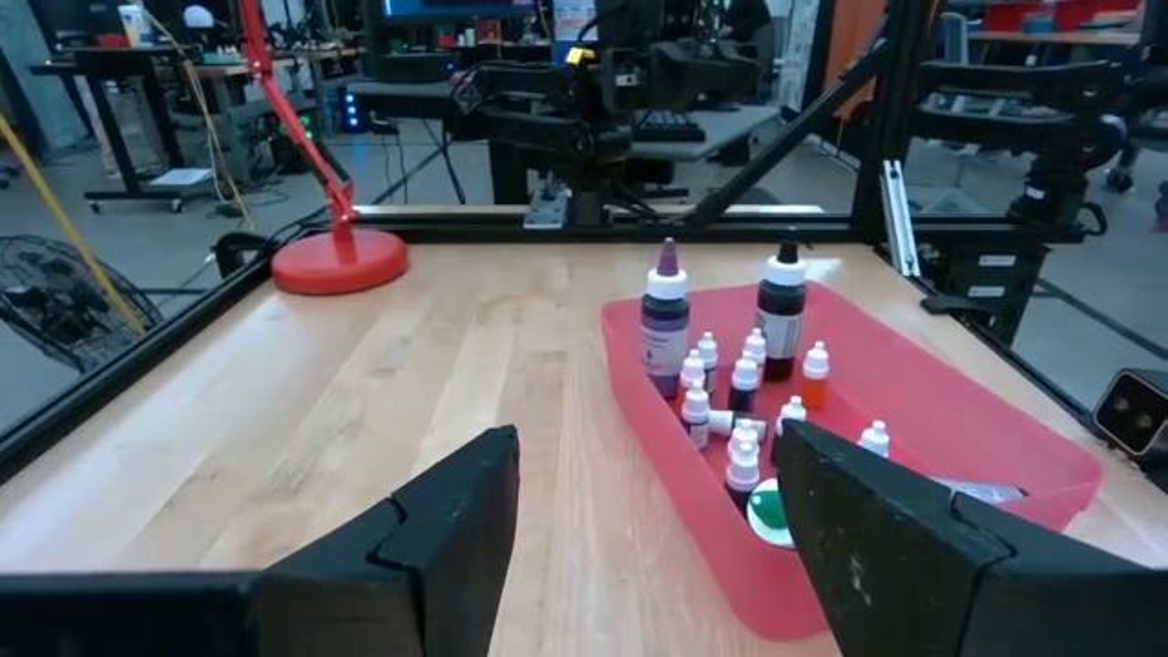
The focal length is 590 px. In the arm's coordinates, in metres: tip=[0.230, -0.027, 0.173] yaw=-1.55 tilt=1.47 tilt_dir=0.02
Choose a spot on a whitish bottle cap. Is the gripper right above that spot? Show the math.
Whitish bottle cap: pixel (816, 354)
Going straight down, the gripper lands: below the picture
Error right in the picture ≈ 0.154 m
Error up in the picture ≈ 0.289 m
Picture right, in the arm's axes = (cos(yaw), sin(yaw)) = (cos(-1.55), sin(-1.55)) = (0.021, -1.000)
Picture up, in the arm's axes = (-sin(yaw), cos(yaw)) = (1.000, 0.021)
Move = error right × picture right + error up × picture up = 0.154 × (0.021, -1.000) + 0.289 × (1.000, 0.021) = (0.292, -0.148) m
Target = tip + move = (0.230, -0.027) + (0.292, -0.148) = (0.522, -0.175) m
Distance to move = √(0.292² + (-0.148)²) = 0.327 m
Lined up (within 0.02 m)? 0.327 ≥ 0.02, so no
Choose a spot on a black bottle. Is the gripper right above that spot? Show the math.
Black bottle: pixel (785, 281)
Going straight down, the gripper lands: below the picture
Error right in the picture ≈ 0.136 m
Error up in the picture ≈ 0.324 m
Picture right, in the arm's axes = (cos(yaw), sin(yaw)) = (cos(-1.55), sin(-1.55)) = (0.021, -1.000)
Picture up, in the arm's axes = (-sin(yaw), cos(yaw)) = (1.000, 0.021)
Move = error right × picture right + error up × picture up = 0.136 × (0.021, -1.000) + 0.324 × (1.000, 0.021) = (0.327, -0.129) m
Target = tip + move = (0.230, -0.027) + (0.327, -0.129) = (0.557, -0.156) m
Distance to move = √(0.327² + (-0.129)²) = 0.352 m
Lined up (within 0.02 m)? 0.352 ≥ 0.02, so no
